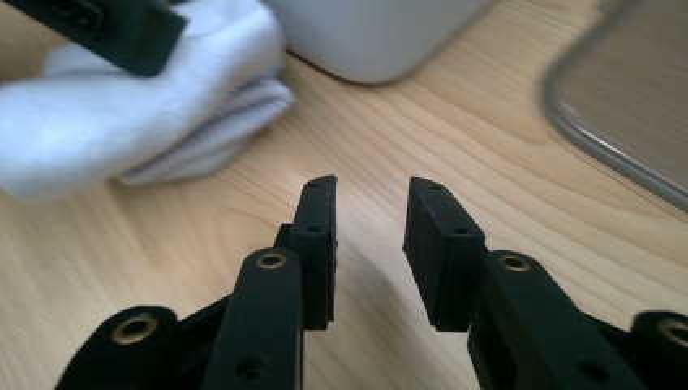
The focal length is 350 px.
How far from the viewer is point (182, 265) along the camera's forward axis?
12.8 centimetres

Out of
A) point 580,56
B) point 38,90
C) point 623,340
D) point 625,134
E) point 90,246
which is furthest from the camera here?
point 580,56

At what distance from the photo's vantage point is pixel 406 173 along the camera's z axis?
0.487 ft

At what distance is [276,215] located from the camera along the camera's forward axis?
0.454 feet

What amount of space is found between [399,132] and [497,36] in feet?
0.299

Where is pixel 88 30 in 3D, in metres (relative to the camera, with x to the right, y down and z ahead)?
(-0.073, -0.047, 0.101)

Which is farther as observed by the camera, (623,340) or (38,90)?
(38,90)

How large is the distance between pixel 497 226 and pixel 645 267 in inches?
2.08

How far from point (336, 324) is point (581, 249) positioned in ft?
0.312

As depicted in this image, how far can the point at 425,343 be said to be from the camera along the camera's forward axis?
0.115 meters

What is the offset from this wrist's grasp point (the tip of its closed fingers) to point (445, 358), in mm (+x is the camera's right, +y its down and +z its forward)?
(24, 46, 0)

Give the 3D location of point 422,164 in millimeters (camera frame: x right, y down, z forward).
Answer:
(34, -13, 151)

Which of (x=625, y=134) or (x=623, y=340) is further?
(x=625, y=134)

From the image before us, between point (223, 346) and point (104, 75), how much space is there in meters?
0.110

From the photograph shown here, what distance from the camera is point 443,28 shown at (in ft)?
0.543

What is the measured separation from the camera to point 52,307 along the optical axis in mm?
119

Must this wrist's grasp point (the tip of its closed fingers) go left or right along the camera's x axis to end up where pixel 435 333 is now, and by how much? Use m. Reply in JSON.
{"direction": "right", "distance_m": 0.022}

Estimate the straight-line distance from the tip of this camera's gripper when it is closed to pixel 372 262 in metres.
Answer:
0.025

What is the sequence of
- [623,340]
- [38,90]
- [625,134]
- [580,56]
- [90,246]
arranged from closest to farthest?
[623,340] → [38,90] → [90,246] → [625,134] → [580,56]

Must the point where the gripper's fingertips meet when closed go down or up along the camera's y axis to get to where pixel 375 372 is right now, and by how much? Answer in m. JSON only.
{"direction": "down", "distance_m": 0.049}

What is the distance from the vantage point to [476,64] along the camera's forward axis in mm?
183

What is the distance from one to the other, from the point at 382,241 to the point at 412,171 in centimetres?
3.5

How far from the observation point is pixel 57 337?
115 mm

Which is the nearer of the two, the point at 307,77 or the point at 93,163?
the point at 93,163

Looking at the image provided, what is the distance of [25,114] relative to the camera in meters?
0.105

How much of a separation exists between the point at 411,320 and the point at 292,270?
67mm

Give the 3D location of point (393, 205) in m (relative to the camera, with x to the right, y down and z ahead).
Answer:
(0.020, 0.004, 0.141)
